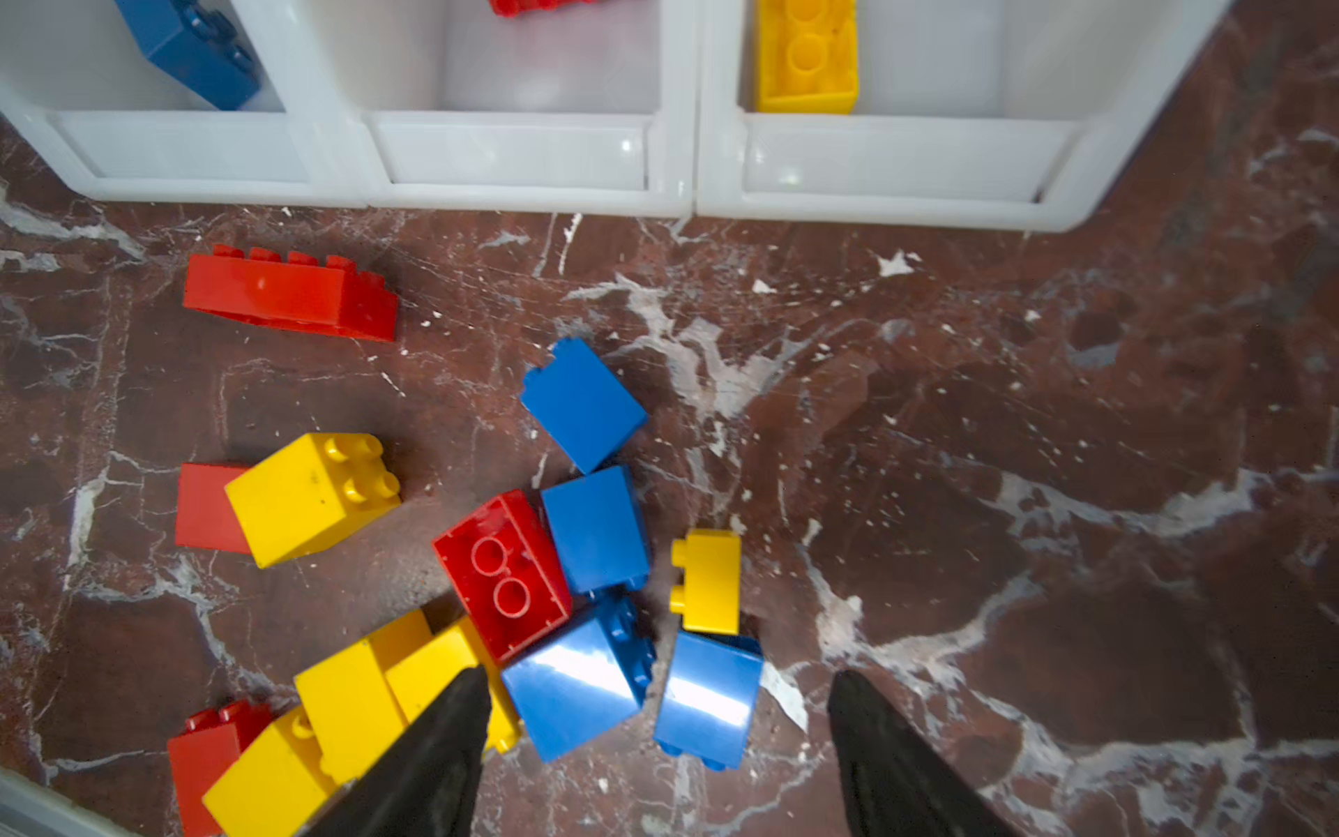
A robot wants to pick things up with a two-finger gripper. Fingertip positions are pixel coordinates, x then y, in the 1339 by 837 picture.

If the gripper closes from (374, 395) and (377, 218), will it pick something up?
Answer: No

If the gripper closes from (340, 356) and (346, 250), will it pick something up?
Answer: Yes

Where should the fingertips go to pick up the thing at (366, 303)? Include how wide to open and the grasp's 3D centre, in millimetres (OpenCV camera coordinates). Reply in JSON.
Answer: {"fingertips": [[232, 338], [398, 259]], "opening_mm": 80, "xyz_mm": [-142, -47, 197]}

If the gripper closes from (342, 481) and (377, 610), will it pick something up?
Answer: No

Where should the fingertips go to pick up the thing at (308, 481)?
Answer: [[312, 428], [368, 555]]

